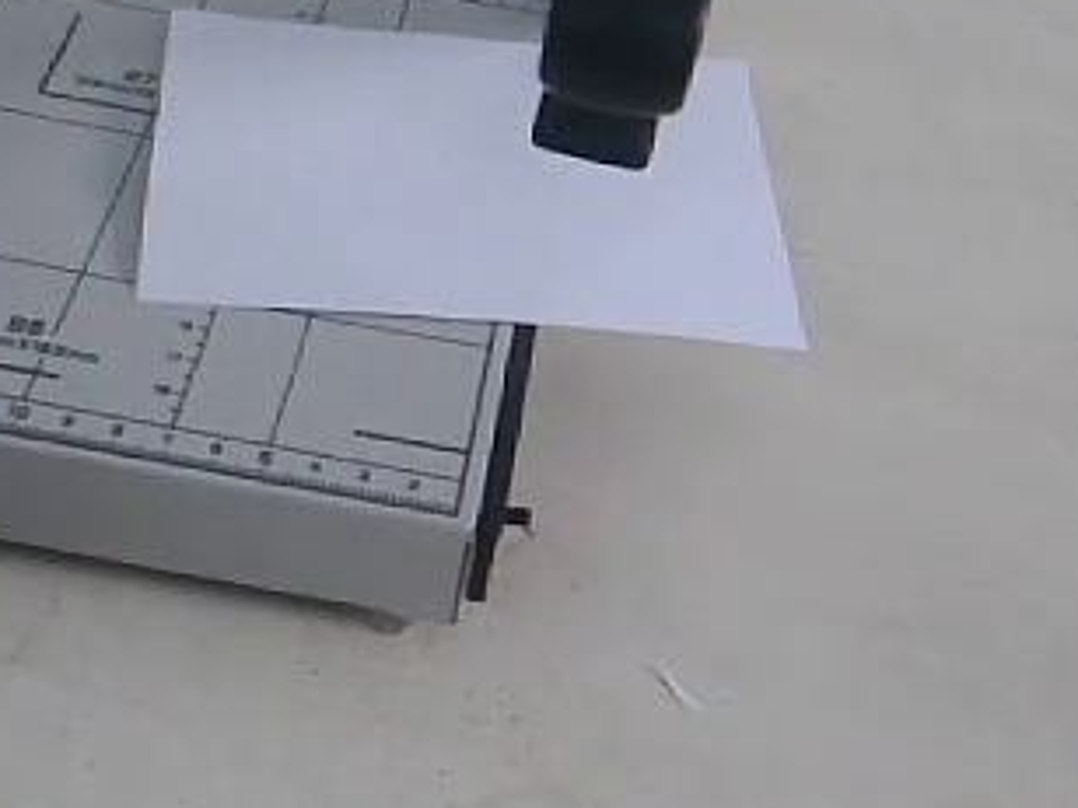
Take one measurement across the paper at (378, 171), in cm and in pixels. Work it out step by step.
Actual size ≈ 15.0 cm
Edges: (154, 155), (775, 201)
Apparent size = √((775 - 154)² + (201 - 155)²) = 623 px
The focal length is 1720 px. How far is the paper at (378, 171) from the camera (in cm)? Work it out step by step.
Distance from the camera = focal length × actual size / apparent size = 1720 × 15.0 / 623 = 41.4 cm
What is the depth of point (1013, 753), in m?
0.370
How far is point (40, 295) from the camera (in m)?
0.369
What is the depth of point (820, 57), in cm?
53.8
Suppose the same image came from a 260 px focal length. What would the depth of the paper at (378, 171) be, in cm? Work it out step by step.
Distance from the camera = focal length × actual size / apparent size = 260 × 15.0 / 623 = 6.3 cm
